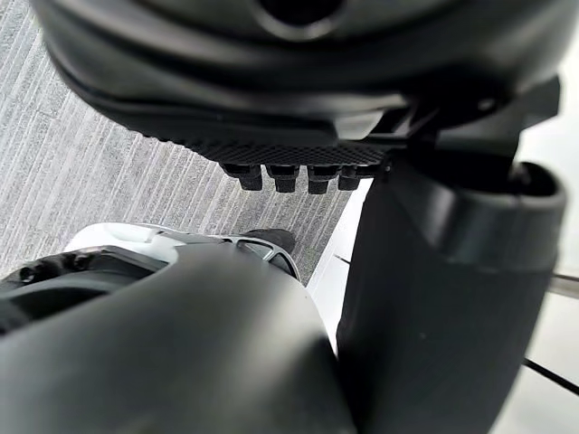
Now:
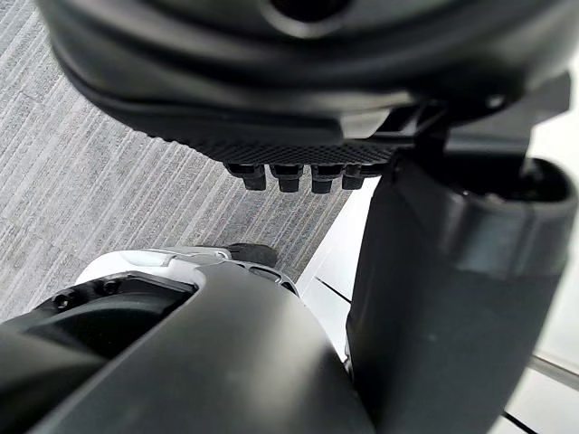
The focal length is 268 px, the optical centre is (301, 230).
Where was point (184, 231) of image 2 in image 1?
[201, 223]
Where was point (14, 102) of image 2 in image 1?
[33, 121]
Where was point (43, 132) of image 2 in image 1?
[62, 145]
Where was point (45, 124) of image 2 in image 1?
[63, 137]
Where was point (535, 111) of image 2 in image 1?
moved
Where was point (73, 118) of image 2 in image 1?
[86, 128]
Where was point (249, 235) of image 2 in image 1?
[263, 221]
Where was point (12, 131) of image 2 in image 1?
[35, 149]
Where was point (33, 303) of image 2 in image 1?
hidden
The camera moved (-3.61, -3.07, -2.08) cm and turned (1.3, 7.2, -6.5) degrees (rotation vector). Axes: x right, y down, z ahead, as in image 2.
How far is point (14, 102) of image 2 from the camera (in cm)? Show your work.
Match in image 1: (33, 121)
Lens distortion: too large to triangulate
Depth by eye ≈ 47.2 cm
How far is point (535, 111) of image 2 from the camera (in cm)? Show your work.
Match in image 1: it moved, so can't triangulate
Depth by eye ≈ 4.3 cm
